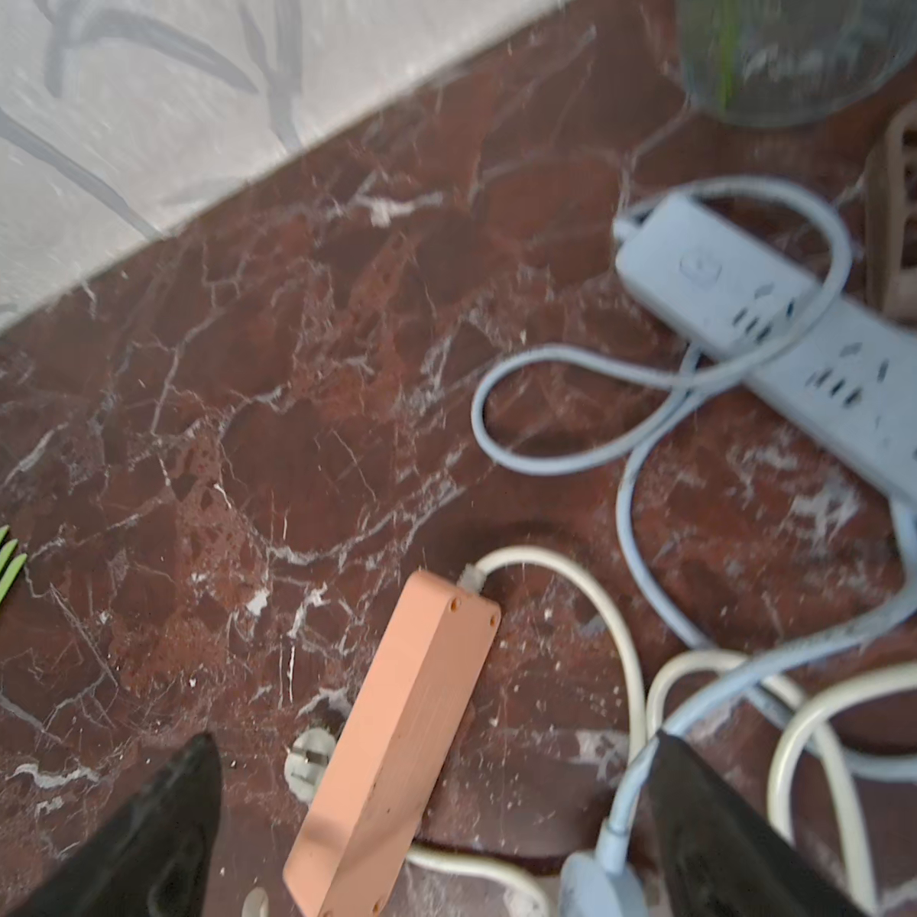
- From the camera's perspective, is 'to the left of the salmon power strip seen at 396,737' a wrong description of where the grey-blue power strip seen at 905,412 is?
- Yes
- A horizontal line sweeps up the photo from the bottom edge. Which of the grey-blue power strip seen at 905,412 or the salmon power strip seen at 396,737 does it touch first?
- The salmon power strip
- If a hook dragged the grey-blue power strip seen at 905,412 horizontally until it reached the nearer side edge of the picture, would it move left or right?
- Right
